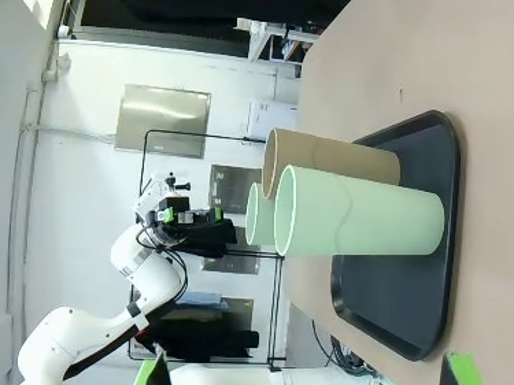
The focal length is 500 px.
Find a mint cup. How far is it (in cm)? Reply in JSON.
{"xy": [328, 214], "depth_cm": 44.5}
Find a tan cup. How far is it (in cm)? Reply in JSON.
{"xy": [288, 147], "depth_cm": 55.0}
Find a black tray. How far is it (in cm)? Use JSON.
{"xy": [395, 297], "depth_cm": 58.0}
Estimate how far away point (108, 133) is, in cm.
407.2
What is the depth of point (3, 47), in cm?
295.2
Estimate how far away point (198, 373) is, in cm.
91.3
